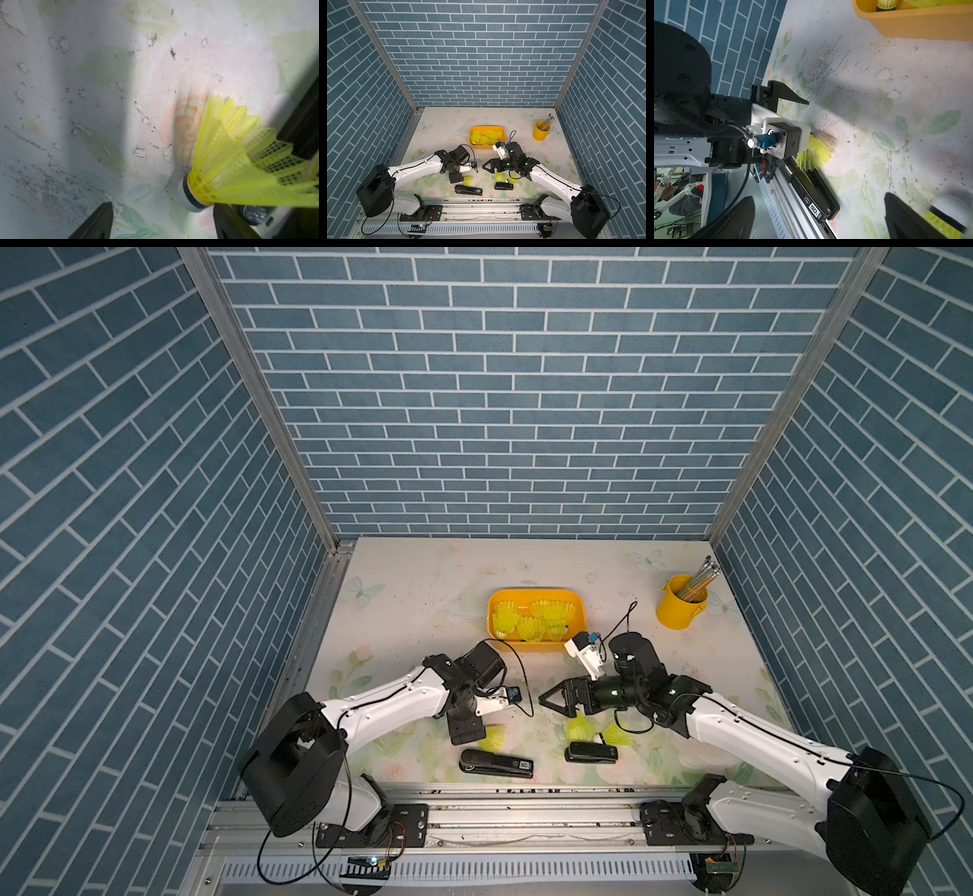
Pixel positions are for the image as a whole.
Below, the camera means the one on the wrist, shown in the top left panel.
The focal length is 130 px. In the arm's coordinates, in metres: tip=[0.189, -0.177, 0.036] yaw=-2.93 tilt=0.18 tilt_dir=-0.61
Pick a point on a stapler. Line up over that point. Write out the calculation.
Stapler: pixel (317, 124)
Going straight down, the gripper lands at: (166, 176)
Gap right in the image: about 0.100 m
Gap up in the image: about 0.051 m
Image right, in the arm's axes = (cos(yaw), sin(yaw)) = (cos(-2.93), sin(-2.93)) = (-0.978, -0.210)
Image up, in the arm's axes = (-sin(yaw), cos(yaw)) = (0.210, -0.978)
Move = gap right * image right + gap up * image up = 0.100 * (-0.978, -0.210) + 0.051 * (0.210, -0.978) = (-0.087, -0.071) m
Goal = tip + move = (0.189, -0.177) + (-0.087, -0.071) = (0.102, -0.248) m
Length of the move = sqrt((-0.087)^2 + (-0.071)^2) = 0.112 m
Lined up to begin with (within 0.02 m)? 0.112 >= 0.02, so no
